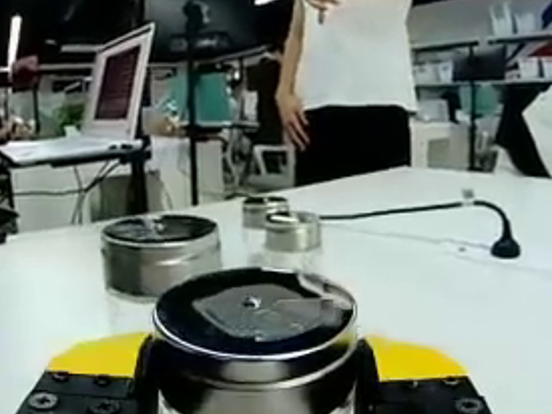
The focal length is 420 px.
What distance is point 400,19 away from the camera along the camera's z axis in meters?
1.205

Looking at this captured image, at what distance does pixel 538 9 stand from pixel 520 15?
0.848 ft

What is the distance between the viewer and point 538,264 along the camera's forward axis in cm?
41.4

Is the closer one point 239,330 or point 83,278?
point 239,330

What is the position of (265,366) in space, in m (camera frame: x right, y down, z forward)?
(-0.002, 0.034, 0.087)

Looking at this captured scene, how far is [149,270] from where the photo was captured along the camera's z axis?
16.8 centimetres

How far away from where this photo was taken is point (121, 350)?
0.314 ft

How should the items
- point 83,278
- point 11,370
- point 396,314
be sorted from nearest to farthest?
point 11,370, point 396,314, point 83,278

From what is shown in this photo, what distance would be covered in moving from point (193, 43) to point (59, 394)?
2.115 metres

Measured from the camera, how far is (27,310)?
0.347m

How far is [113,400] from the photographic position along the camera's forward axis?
7.6 centimetres

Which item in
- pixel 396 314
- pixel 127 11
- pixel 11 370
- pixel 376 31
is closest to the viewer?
pixel 11 370

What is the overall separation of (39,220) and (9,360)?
1693mm

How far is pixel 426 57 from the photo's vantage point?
4.891 m

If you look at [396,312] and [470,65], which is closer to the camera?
[396,312]

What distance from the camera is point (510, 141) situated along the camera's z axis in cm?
112.1

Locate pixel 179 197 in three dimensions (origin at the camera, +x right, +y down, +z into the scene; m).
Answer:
(-0.500, -0.042, 2.168)

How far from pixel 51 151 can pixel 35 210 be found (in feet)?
3.805

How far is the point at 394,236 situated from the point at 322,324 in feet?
1.634

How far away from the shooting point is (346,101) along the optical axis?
1.265 m

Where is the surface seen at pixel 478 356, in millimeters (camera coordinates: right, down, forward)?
(146, 112, 269)

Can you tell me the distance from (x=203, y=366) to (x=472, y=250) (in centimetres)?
47.9

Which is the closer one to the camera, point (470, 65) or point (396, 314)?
point (396, 314)
